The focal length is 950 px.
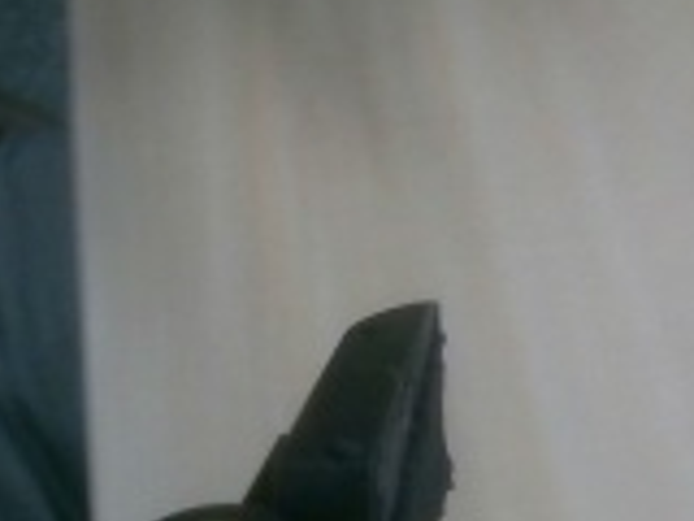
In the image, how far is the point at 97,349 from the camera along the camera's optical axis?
261mm

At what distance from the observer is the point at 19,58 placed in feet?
3.717

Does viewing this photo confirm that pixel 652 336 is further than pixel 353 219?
No

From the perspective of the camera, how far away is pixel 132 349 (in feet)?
0.849

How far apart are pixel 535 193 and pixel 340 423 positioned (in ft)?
0.634

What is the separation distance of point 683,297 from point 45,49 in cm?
100.9

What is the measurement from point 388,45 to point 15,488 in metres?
0.171

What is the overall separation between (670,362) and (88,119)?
0.592 ft

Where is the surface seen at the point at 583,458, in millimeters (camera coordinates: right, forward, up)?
(58, 225, -49)

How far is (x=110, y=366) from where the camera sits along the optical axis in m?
0.258

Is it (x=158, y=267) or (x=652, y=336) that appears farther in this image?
(x=158, y=267)

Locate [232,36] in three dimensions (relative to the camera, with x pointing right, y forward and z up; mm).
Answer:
(-33, 301, 67)

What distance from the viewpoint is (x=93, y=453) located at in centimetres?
24.8

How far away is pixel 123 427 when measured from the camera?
24.9cm

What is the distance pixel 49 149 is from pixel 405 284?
0.566 feet

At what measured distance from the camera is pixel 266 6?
0.999 feet

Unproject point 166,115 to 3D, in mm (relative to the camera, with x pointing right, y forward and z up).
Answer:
(-50, 292, 42)

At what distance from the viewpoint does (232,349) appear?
0.834 feet

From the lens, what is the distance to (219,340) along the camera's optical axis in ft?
0.840

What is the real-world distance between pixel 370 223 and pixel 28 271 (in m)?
0.133

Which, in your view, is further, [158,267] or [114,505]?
[158,267]
